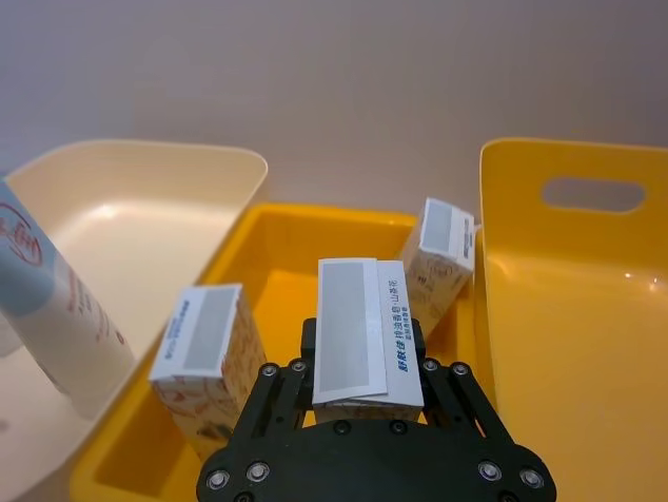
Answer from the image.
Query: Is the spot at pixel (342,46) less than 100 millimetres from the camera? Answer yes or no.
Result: No.
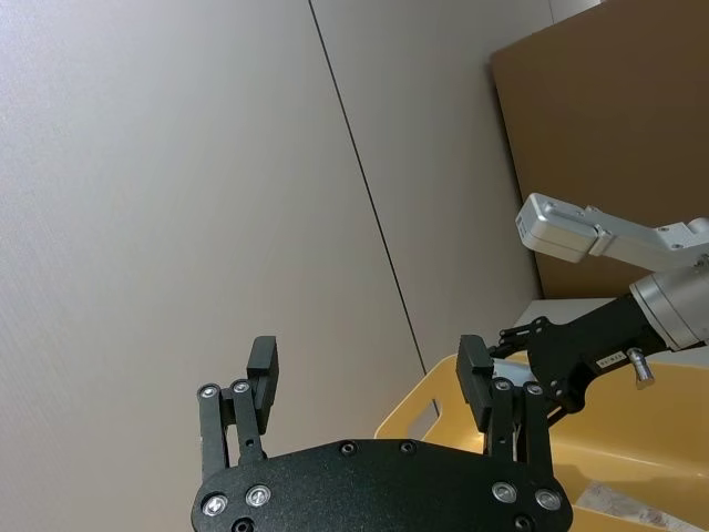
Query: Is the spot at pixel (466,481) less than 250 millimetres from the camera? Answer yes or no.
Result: Yes.
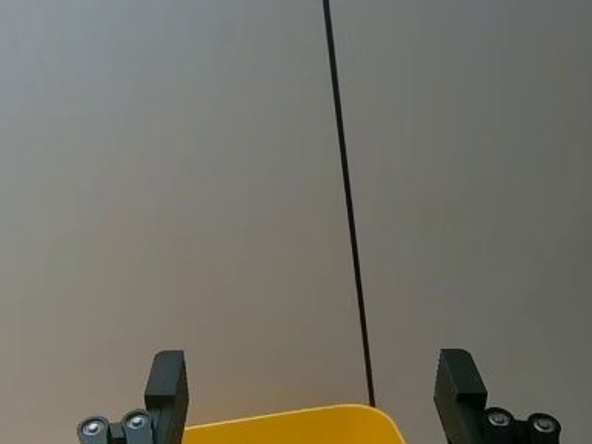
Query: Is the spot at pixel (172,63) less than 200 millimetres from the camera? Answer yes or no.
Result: No.
